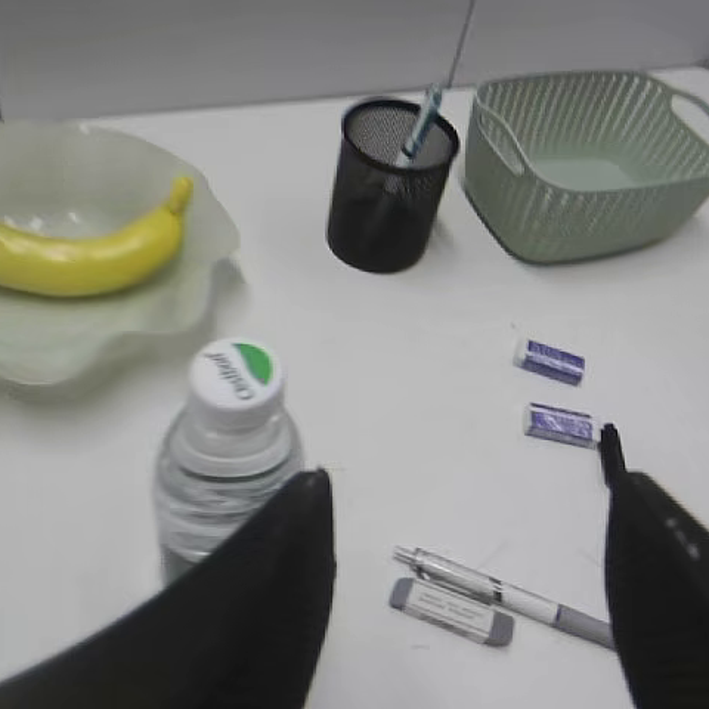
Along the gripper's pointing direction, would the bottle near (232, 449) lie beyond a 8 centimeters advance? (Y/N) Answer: Y
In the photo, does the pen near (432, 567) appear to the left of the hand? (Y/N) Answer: Y
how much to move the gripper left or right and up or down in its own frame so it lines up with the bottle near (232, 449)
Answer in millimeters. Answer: left by 82 millimeters and down by 56 millimeters
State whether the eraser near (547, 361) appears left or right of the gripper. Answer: right
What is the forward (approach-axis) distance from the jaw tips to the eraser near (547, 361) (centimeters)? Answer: about 35.7 centimeters
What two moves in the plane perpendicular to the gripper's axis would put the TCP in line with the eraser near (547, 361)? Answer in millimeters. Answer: right by 59 millimeters and down by 124 millimeters
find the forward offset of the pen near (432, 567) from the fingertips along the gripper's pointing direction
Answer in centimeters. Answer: about 21.8 centimeters
